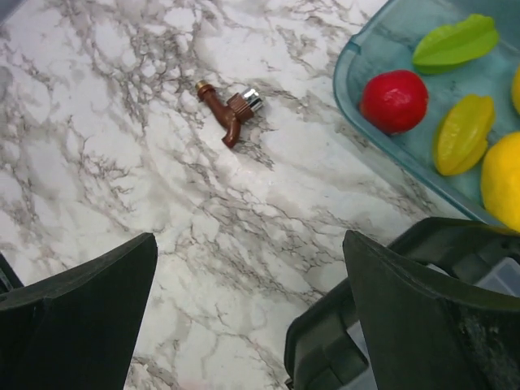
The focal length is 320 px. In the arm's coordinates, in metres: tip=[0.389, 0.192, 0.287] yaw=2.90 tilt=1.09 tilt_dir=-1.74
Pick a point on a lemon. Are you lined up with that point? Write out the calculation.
Lemon: at (502, 179)
Where the gripper would land if lowered vertically: (289, 256)
Offset right in the picture ≈ 0.235 m
Offset up in the picture ≈ 0.074 m
Picture right, in the arm's axes = (cos(yaw), sin(yaw)) = (cos(2.90), sin(2.90)) = (-0.971, 0.239)
Picture up, in the arm's axes = (-sin(yaw), cos(yaw)) = (-0.239, -0.971)
Move = offset right × picture right + offset up × picture up = 0.235 × (-0.971, 0.239) + 0.074 × (-0.239, -0.971) = (-0.246, -0.016) m
New position = tip + move = (0.389, 0.192) + (-0.246, -0.016) = (0.143, 0.176) m
Distance to move = √((-0.246)² + (-0.016)²) = 0.247 m
Lined up (within 0.02 m)? 0.247 ≥ 0.02, so no
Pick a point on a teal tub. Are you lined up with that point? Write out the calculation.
Teal tub: at (348, 81)
Where the gripper would land if lowered vertically: (289, 256)
Offset right in the picture ≈ 0.078 m
Offset up in the picture ≈ 0.189 m
Picture right, in the arm's axes = (cos(yaw), sin(yaw)) = (cos(2.90), sin(2.90)) = (-0.971, 0.239)
Picture up, in the arm's axes = (-sin(yaw), cos(yaw)) = (-0.239, -0.971)
Move = offset right × picture right + offset up × picture up = 0.078 × (-0.971, 0.239) + 0.189 × (-0.239, -0.971) = (-0.121, -0.165) m
New position = tip + move = (0.389, 0.192) + (-0.121, -0.165) = (0.268, 0.027) m
Distance to move = √((-0.121)² + (-0.165)²) = 0.205 m
Lined up (within 0.02 m)? 0.205 ≥ 0.02, so no
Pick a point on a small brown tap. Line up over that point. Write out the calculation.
Small brown tap: at (230, 108)
Where the gripper would land if lowered vertically: (289, 256)
Offset right in the picture ≈ -0.071 m
Offset up in the picture ≈ 0.198 m
Picture right, in the arm's axes = (cos(yaw), sin(yaw)) = (cos(2.90), sin(2.90)) = (-0.971, 0.239)
Picture up, in the arm's axes = (-sin(yaw), cos(yaw)) = (-0.239, -0.971)
Move = offset right × picture right + offset up × picture up = -0.071 × (-0.971, 0.239) + 0.198 × (-0.239, -0.971) = (0.022, -0.209) m
New position = tip + move = (0.389, 0.192) + (0.022, -0.209) = (0.411, -0.017) m
Distance to move = √(0.022² + (-0.209)²) = 0.210 m
Lined up to begin with (within 0.02 m)? 0.210 ≥ 0.02, so no
